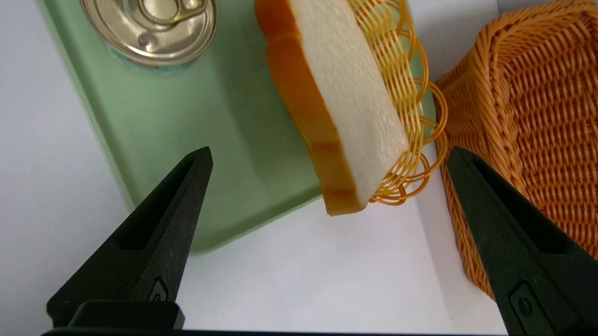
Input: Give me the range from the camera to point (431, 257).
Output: 31.0 centimetres
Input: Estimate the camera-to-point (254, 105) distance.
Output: 22.5 centimetres
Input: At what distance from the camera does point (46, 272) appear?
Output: 17.1 centimetres
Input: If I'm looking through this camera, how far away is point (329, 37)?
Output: 17.4 centimetres
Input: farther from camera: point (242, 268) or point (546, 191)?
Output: point (546, 191)
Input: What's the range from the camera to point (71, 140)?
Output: 17.7 centimetres
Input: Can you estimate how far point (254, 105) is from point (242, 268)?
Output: 11.8 centimetres
